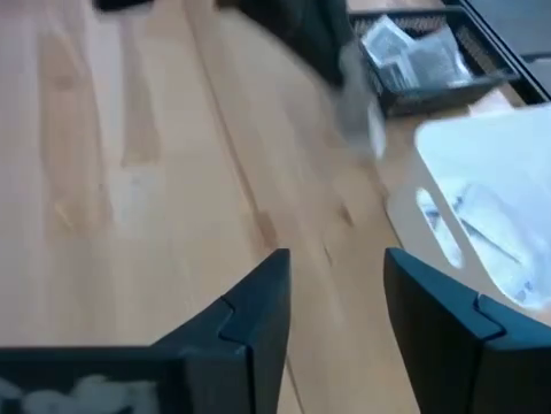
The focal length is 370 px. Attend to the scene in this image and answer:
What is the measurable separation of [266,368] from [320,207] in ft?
0.79

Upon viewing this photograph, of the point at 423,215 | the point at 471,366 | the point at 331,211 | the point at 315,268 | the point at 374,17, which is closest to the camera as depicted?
the point at 471,366

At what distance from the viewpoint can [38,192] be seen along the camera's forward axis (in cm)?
28.6

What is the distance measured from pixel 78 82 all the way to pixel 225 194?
0.17 m

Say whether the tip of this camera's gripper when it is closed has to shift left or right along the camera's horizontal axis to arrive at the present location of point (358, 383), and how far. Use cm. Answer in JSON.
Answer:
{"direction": "right", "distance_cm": 3.4}

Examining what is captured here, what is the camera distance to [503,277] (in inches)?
11.01

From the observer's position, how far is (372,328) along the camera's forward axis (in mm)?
260

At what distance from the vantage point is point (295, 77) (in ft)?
1.25

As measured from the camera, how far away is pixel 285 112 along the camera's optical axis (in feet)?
1.17

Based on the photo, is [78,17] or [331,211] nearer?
[331,211]

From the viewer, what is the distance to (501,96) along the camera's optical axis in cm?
40.9

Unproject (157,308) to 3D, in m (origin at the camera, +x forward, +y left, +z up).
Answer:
(0.253, 0.076, -0.067)

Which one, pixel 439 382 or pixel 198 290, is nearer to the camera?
pixel 439 382

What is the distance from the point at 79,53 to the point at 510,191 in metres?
0.42

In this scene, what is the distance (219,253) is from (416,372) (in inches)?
8.17

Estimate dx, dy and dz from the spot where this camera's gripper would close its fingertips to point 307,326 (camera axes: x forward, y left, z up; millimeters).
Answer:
(149, -1, -63)

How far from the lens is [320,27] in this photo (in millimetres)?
178

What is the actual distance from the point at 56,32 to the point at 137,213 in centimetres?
21.8

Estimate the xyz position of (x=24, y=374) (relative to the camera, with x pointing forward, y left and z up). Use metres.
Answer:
(0.038, 0.024, -0.016)

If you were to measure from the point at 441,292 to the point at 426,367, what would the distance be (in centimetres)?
1.7

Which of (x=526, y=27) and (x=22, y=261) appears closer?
(x=22, y=261)

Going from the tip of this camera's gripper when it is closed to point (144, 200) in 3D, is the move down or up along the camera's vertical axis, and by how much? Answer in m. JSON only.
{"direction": "up", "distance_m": 0.023}

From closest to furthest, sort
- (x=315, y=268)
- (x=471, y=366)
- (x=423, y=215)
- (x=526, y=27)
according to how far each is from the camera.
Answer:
(x=471, y=366), (x=423, y=215), (x=315, y=268), (x=526, y=27)

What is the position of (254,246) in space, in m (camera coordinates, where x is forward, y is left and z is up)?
(0.282, 0.015, -0.029)

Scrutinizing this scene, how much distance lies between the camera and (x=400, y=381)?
0.24 m

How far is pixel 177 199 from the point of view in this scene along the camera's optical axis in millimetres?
296

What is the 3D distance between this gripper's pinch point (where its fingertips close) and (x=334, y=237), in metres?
0.19
